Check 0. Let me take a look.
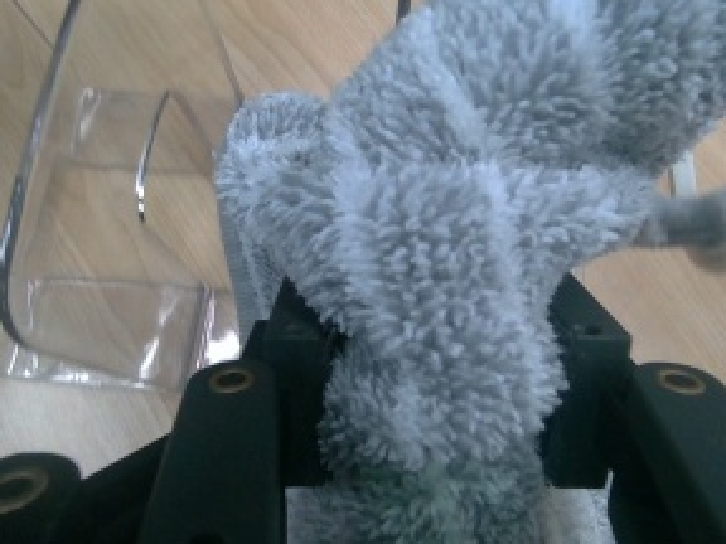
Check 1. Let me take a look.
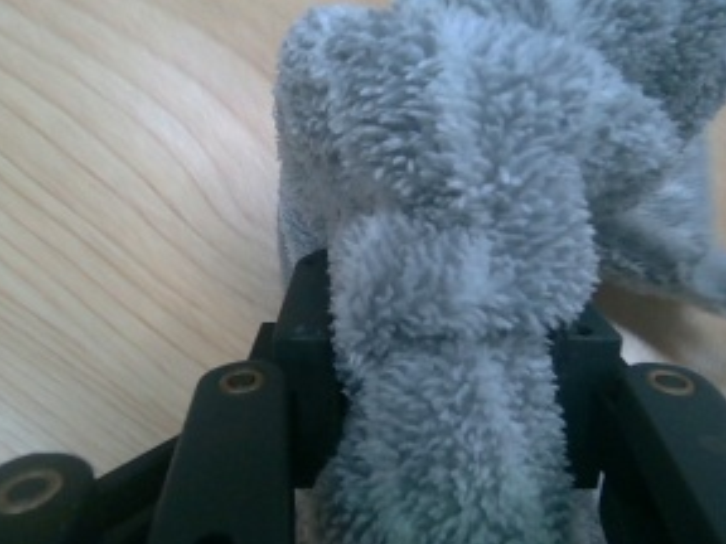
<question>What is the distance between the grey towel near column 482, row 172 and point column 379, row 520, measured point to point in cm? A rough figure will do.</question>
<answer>approximately 5 centimeters</answer>
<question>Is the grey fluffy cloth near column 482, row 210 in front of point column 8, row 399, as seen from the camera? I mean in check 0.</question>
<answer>yes</answer>
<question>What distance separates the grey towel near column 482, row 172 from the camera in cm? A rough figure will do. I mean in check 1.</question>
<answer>approximately 7 centimeters</answer>
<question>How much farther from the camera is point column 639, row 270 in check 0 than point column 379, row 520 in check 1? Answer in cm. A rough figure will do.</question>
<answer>17 centimeters</answer>
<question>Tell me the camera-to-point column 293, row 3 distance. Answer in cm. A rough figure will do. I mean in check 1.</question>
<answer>approximately 16 centimeters</answer>
